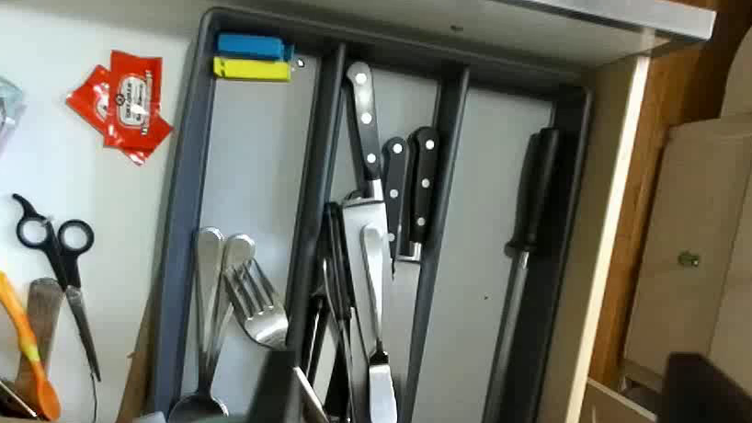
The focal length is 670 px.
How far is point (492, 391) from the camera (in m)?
0.643
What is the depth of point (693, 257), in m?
1.320
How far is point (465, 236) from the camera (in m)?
0.622
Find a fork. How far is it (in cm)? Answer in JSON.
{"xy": [261, 316], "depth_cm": 60.0}
